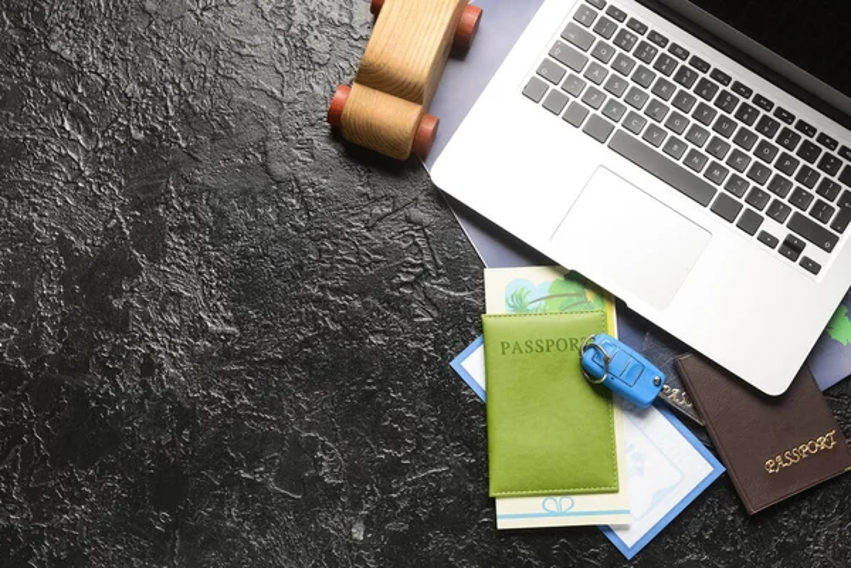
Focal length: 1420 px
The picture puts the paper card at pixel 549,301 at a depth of 1.131 m.
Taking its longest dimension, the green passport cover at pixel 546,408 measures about 0.143 m.
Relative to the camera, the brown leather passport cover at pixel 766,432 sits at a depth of 1.113 m.
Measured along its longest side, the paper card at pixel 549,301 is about 0.204 m.
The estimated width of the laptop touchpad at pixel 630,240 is 0.103 m.
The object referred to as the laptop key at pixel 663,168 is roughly 0.090 m long.
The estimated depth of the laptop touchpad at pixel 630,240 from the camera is 1.105 m.
